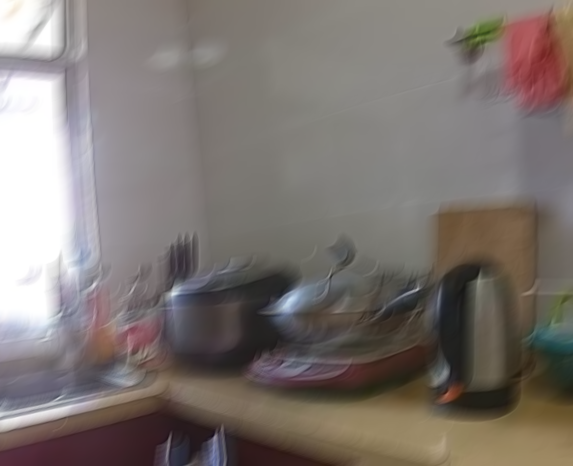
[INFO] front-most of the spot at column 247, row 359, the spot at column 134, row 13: The spot at column 247, row 359
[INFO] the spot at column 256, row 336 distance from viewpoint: 1.11 metres
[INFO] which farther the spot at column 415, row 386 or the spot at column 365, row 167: The spot at column 365, row 167
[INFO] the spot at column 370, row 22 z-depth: 1.30 metres
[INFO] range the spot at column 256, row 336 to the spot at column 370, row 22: 0.93 metres
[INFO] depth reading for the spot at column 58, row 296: 1.35 metres
